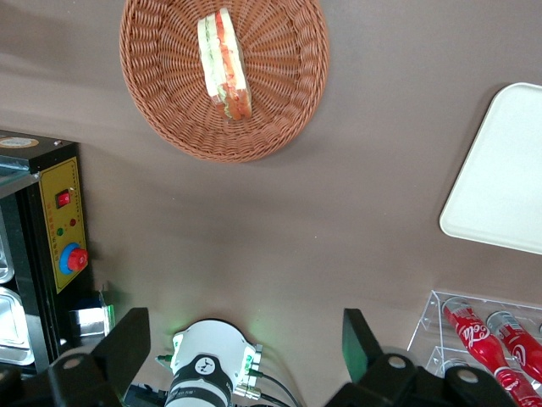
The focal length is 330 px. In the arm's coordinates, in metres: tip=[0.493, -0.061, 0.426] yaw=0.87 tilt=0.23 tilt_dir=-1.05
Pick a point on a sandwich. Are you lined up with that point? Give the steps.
Sandwich: at (225, 64)
Where the gripper would land: (284, 144)
Error right in the picture: about -0.073 m
Error up in the picture: about 0.123 m
Picture right, in the arm's axes = (cos(yaw), sin(yaw)) = (cos(0.87), sin(0.87)) = (0.645, 0.764)
Picture up, in the arm's axes = (-sin(yaw), cos(yaw)) = (-0.764, 0.645)
Move = error right * picture right + error up * picture up = -0.073 * (0.645, 0.764) + 0.123 * (-0.764, 0.645) = (-0.141, 0.024) m
Target = tip + move = (0.493, -0.061) + (-0.141, 0.024) = (0.352, -0.037) m
Length of the move = sqrt((-0.141)^2 + 0.024^2) = 0.143 m
Lined up (within 0.02 m)? 0.143 >= 0.02, so no
